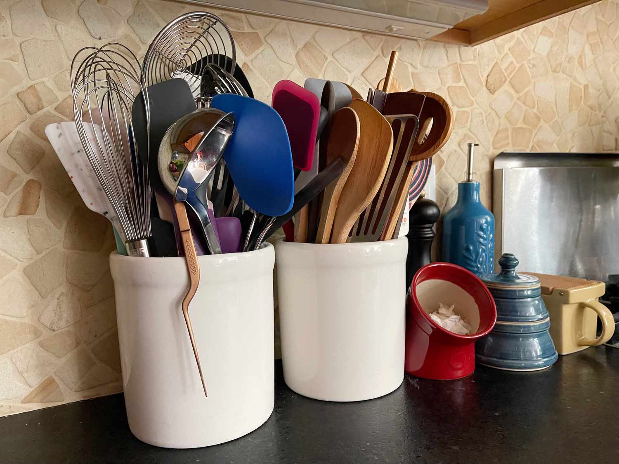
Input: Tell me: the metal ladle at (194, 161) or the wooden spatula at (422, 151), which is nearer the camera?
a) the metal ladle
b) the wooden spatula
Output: a
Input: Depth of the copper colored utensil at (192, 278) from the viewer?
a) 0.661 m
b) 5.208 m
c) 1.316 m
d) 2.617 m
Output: a
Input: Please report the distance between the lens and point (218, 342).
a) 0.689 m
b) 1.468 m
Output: a
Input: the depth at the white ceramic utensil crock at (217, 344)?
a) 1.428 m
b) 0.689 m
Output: b
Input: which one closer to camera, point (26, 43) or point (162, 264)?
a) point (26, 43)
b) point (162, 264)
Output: b
